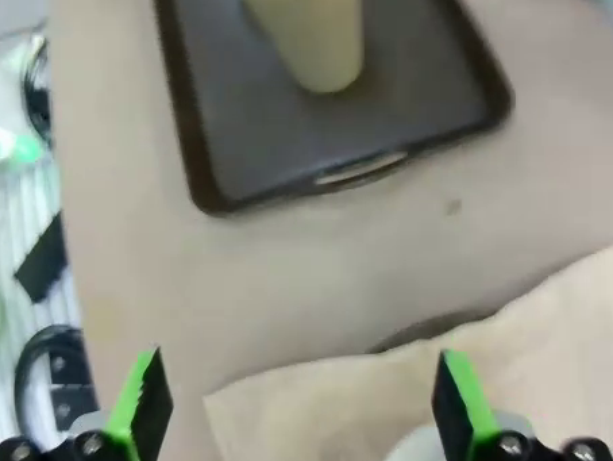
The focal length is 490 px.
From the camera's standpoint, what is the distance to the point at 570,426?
0.324 meters

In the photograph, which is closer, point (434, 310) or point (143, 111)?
point (434, 310)

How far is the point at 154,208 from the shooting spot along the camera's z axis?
1.427 feet

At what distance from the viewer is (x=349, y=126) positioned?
1.352 ft

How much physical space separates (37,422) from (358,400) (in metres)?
0.485

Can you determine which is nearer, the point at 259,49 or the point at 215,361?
the point at 215,361

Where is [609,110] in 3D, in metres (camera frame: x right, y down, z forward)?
(0.275, -0.107, 0.375)

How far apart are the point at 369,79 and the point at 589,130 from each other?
0.203 meters

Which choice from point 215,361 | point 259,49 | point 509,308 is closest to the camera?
point 509,308

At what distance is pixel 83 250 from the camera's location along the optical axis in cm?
44.2

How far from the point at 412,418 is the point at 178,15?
444 mm

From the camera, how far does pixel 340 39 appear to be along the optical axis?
0.344 meters

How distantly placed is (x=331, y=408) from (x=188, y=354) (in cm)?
13.2

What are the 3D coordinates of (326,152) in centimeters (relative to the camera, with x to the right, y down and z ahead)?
(1.7, -6.6, 41.0)

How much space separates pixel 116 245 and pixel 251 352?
16.4cm

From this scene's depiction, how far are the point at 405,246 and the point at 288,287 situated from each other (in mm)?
100

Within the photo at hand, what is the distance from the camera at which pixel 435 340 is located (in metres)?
0.359

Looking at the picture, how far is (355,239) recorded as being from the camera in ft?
1.292

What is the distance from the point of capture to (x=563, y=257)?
35.9 centimetres

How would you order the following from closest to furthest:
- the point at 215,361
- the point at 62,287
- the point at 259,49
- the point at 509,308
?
the point at 509,308 < the point at 215,361 < the point at 259,49 < the point at 62,287

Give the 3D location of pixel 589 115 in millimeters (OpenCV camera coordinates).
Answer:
(252, -101, 378)

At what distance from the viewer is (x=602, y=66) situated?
1.261 feet

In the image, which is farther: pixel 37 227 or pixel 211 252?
pixel 37 227
